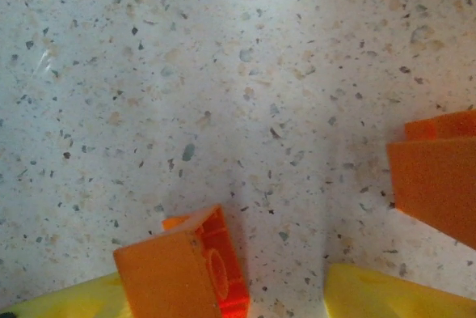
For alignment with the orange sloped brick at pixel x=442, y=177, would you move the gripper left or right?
right
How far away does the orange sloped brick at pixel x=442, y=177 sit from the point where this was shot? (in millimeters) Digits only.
60
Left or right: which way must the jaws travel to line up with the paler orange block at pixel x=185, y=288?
left
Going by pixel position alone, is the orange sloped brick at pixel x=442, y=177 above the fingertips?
yes
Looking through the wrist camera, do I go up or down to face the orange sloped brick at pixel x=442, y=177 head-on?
up
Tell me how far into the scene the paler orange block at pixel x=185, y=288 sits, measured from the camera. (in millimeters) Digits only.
64
